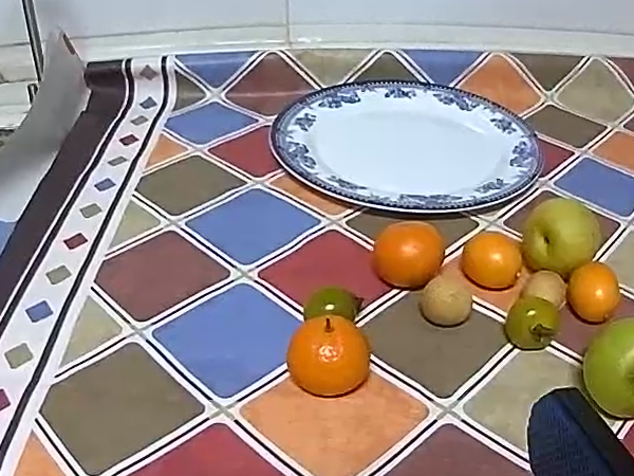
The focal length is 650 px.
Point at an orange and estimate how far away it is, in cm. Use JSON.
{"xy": [330, 350], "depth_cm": 29.7}
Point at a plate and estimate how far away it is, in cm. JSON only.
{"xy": [383, 145], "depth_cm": 51.9}
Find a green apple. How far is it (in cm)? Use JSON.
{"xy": [629, 369], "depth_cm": 26.0}
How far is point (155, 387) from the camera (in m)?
0.318
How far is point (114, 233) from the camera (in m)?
0.436
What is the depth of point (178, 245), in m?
0.422
